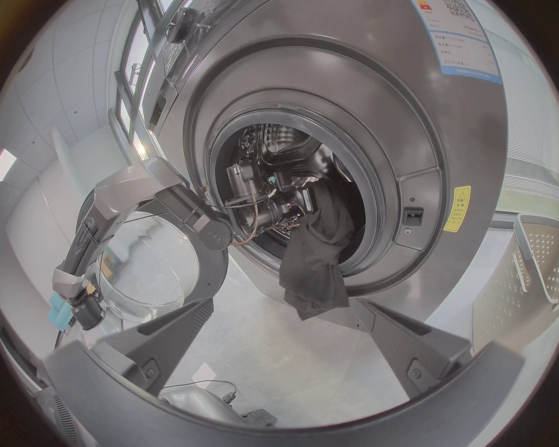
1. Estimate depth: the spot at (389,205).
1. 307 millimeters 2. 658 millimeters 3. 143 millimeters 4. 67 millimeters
3
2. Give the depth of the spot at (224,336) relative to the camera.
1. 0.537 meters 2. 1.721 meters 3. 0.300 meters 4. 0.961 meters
1
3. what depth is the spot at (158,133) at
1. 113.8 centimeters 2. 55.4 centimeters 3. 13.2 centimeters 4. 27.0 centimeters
4
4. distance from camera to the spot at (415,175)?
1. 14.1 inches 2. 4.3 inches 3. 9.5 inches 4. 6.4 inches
2
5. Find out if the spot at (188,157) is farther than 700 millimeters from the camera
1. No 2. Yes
1
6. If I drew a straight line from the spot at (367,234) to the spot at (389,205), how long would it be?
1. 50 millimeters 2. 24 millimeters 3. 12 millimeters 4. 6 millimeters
1
